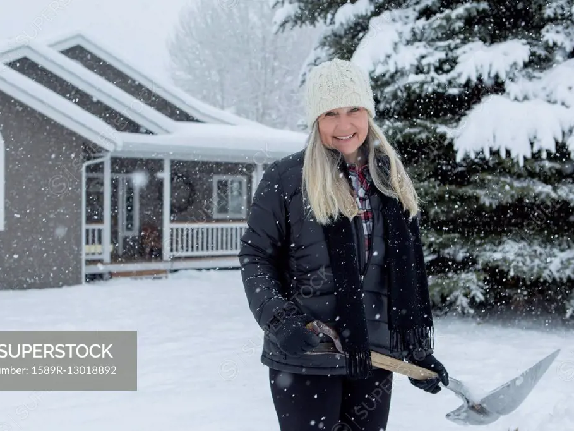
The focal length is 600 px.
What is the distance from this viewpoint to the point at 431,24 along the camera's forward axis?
7.16 metres

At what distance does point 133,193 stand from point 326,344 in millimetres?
13815

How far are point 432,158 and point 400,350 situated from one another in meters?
5.35

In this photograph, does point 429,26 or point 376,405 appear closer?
point 376,405

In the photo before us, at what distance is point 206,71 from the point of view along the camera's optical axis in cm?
3463

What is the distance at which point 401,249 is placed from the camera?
2.25 meters

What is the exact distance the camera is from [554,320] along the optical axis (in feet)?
25.5

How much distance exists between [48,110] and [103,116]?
3.47 metres

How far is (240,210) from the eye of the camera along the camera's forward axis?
17024 mm

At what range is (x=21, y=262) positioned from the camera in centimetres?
1030

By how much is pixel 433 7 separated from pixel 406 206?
5675 millimetres

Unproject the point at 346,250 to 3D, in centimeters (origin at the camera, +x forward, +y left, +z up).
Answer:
(212, -21, -12)

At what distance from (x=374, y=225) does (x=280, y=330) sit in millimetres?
551

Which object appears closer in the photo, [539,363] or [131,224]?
[539,363]

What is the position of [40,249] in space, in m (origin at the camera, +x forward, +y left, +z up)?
(10.52, 4.33, -0.59)

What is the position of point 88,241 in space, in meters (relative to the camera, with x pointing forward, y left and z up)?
(13.18, 4.36, -0.56)

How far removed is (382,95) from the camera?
7513 mm

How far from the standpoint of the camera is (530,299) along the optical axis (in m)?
7.43

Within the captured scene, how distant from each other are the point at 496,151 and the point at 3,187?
795 centimetres

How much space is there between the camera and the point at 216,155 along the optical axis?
552 inches

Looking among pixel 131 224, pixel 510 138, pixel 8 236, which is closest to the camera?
pixel 510 138

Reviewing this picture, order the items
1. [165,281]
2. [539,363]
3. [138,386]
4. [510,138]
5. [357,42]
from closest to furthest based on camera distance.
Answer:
1. [539,363]
2. [138,386]
3. [510,138]
4. [357,42]
5. [165,281]

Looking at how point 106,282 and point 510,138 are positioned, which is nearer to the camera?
point 510,138
